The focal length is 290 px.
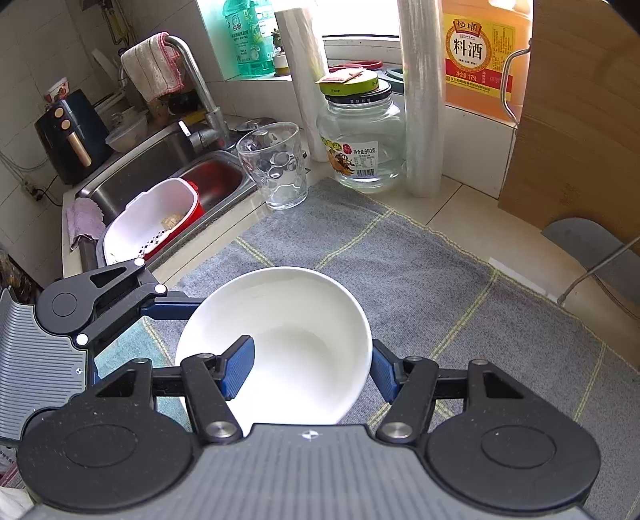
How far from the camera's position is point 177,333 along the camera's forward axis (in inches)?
11.70

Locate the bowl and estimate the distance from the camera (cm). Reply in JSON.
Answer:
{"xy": [304, 320], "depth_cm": 16.5}

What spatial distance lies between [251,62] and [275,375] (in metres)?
0.66

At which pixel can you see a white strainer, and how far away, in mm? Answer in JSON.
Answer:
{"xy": [147, 220], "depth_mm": 534}

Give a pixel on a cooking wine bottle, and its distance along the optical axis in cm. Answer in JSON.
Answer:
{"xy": [479, 56], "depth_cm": 22.1}

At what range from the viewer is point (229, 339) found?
162mm

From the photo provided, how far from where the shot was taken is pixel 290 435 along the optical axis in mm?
54

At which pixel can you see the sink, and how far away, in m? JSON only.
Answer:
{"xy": [152, 168], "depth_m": 0.810}

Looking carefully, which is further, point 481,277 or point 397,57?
point 397,57

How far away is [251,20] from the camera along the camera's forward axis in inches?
17.37

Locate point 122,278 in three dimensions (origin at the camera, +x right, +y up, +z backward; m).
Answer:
(-0.121, -0.003, -0.166)

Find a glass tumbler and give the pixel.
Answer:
[275, 168]

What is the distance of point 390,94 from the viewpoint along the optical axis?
297mm

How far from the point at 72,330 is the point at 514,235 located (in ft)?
1.36

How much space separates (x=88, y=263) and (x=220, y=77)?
0.54m

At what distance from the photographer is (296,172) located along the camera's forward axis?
0.35 m

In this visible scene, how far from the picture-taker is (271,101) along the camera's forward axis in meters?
0.55

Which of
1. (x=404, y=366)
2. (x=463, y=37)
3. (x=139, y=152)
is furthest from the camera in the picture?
(x=139, y=152)

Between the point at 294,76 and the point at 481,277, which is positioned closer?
the point at 481,277

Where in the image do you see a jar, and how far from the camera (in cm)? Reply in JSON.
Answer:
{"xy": [359, 148], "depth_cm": 32.5}

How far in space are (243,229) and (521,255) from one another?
344 mm

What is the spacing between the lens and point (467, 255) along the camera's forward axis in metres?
0.28

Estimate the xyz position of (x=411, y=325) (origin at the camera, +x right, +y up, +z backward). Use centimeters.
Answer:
(9.0, -4.6, -25.2)
